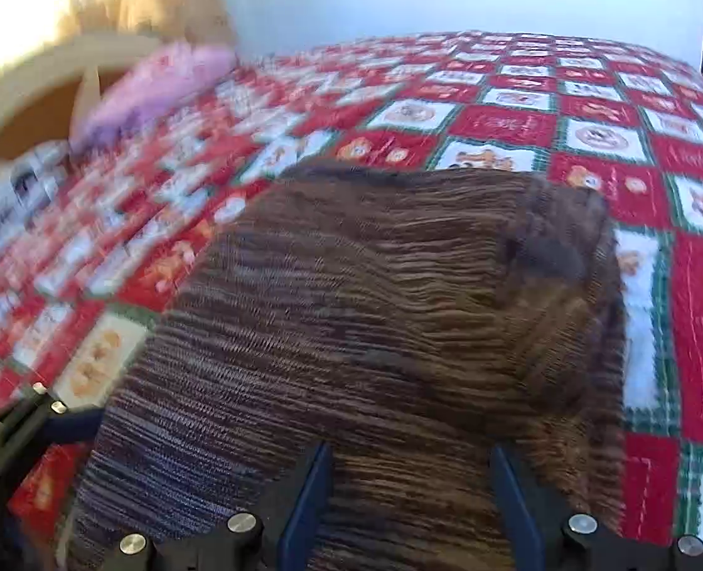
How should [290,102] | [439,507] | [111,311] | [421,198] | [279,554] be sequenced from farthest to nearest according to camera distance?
[290,102] > [111,311] > [421,198] > [439,507] > [279,554]

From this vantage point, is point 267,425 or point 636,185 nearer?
point 267,425

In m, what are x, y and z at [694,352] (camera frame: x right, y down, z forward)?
(0.154, 0.024, 0.121)

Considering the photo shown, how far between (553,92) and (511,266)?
39.3 cm

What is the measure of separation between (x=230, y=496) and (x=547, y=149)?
326mm

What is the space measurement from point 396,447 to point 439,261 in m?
0.08

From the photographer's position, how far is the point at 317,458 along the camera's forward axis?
0.10 m

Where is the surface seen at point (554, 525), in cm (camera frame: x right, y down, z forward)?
(4.2, 5.0, 6.1)

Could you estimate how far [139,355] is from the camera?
0.15m

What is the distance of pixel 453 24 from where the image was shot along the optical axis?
1.66 metres

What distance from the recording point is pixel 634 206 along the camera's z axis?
0.674ft

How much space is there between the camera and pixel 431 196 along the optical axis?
0.624 feet

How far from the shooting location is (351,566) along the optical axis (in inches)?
3.83

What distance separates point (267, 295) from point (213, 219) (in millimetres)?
187

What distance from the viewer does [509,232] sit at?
0.15m

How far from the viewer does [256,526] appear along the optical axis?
0.225 feet

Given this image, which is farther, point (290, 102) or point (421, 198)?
point (290, 102)

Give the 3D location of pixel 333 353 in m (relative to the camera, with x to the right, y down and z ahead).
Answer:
(-0.007, 0.025, 0.140)

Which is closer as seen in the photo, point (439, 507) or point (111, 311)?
point (439, 507)

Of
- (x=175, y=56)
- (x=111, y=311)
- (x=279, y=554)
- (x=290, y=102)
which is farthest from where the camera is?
(x=175, y=56)

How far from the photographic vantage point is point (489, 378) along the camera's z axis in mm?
115

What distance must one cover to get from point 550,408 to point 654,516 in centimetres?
6.0

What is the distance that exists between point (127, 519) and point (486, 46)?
976mm
